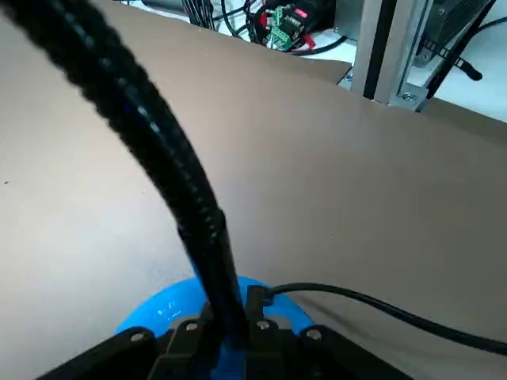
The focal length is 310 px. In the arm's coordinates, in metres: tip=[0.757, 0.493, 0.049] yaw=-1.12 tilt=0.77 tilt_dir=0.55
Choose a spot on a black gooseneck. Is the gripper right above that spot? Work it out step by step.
Black gooseneck: pixel (158, 150)
Going straight down, the gripper lands at: (237, 298)
Offset right in the picture ≈ 0.005 m (measured in the arm's xy plane; from this camera angle, the point appears left of the landing spot)
Offset up in the picture ≈ -0.012 m (measured in the arm's xy plane; from this camera angle, the point appears above the landing spot)
Picture right, in the arm's axes = (cos(yaw), sin(yaw)) = (cos(-1.12), sin(-1.12)) = (0.436, -0.900)
Picture up, in the arm's axes = (-sin(yaw), cos(yaw)) = (0.900, 0.436)
Move = offset right × picture right + offset up × picture up = 0.005 × (0.436, -0.900) + (-0.012) × (0.900, 0.436) = (-0.009, -0.010) m
New position = tip + move = (0.757, 0.493) + (-0.009, -0.010) = (0.748, 0.483) m
Distance to move = √((-0.009)² + (-0.010)²) = 0.013 m
Lined up (within 0.02 m)? 0.013 < 0.02, so yes
